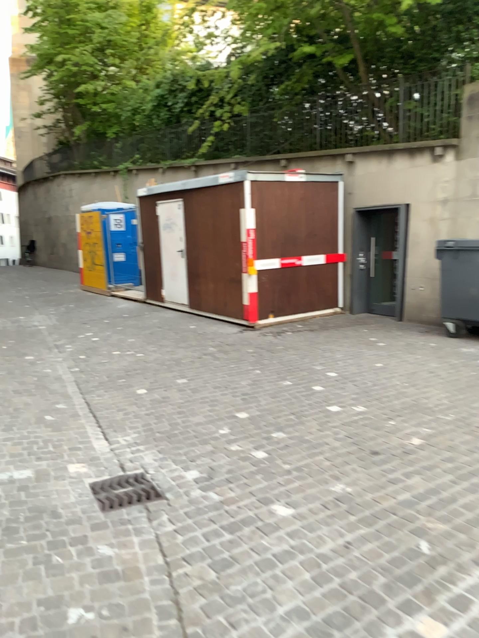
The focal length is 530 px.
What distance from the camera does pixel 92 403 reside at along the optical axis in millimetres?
4914

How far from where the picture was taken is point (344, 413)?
14.7 feet

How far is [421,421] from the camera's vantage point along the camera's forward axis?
4223 mm

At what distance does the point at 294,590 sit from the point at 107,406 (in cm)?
298

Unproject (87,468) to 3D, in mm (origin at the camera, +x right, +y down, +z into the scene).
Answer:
(-1043, 1032, 3611)

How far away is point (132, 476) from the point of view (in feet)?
11.5

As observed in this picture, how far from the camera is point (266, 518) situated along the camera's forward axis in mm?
2883

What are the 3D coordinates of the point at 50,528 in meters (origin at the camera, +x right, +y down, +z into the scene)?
(-1.01, 1.12, 2.80)

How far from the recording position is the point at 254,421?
4402 mm

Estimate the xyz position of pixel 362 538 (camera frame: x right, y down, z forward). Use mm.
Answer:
(604, 1104, 2643)

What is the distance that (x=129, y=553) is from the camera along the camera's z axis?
2.58 meters

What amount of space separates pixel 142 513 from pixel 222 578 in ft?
2.54

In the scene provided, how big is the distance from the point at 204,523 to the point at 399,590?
3.48 ft

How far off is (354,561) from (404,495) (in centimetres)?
72

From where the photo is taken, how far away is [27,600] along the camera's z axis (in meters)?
2.22

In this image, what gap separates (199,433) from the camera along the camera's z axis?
13.8ft
